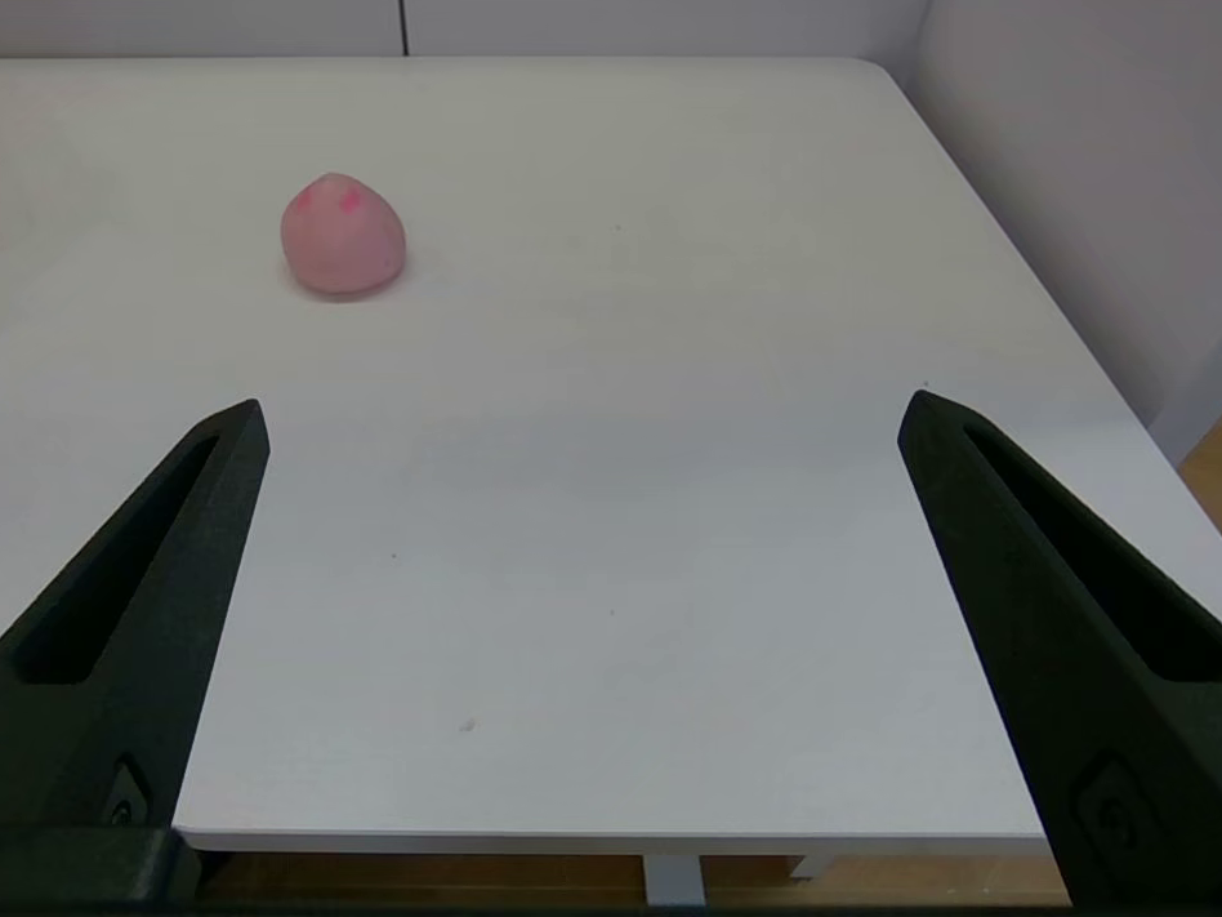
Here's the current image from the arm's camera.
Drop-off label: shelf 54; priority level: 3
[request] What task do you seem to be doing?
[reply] Probably picking up the pink object
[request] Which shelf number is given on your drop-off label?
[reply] The drop-off label says shelf 54.
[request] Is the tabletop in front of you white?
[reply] Yes, it is white.
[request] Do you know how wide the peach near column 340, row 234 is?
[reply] Approximately 6.2 cm.
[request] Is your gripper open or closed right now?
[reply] Your gripper is open.
